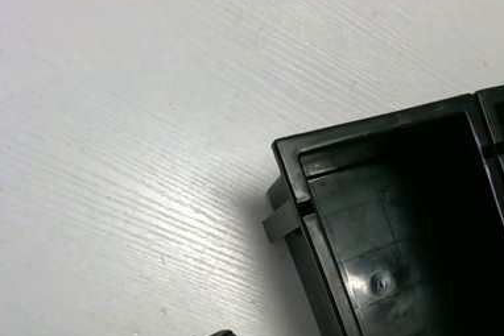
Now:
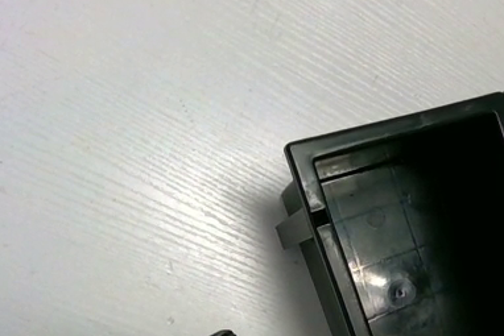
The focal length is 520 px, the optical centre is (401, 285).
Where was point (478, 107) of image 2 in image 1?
[449, 107]
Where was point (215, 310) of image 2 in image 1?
[206, 302]
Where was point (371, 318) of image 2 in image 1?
[356, 307]
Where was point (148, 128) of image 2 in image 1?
[139, 130]
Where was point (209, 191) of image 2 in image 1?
[198, 189]
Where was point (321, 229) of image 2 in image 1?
[307, 219]
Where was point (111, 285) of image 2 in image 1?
[106, 278]
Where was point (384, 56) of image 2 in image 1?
[362, 62]
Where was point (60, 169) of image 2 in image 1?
[55, 168]
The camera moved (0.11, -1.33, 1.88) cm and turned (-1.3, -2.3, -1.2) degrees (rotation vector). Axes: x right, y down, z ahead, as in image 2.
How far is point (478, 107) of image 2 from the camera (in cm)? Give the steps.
Match in image 1: (449, 107)
Lens distortion: small
Without the rotation = (449, 107) rotated by (1.3, 2.3, 1.2) degrees = (475, 94)
Parallax in y = 94 - 107 = -13 px
Pixels from centre = 94 - 285 = -191 px
Depth = (focal length * move down - pixels from centre * move ahead) / parallax = (520 * (-1.33) - (-191) * 1.88) / (-13) = (-691.6 - (-359.08)) / (-13) = -332.52 / (-13) = 25.6 cm
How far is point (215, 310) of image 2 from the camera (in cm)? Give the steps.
Match in image 1: (206, 302)
Lens distortion: small
Without the rotation = (206, 302) rotated by (1.3, 2.3, 1.2) degrees = (229, 286)
Parallax in y = 286 - 310 = -24 px
Pixels from centre = 286 - 285 = 1 px
Depth = (focal length * move down - pixels from centre * move ahead) / parallax = (520 * (-1.33) - 1 * 1.88) / (-24) = (-691.6 - 1.88) / (-24) = -693.48 / (-24) = 28.9 cm
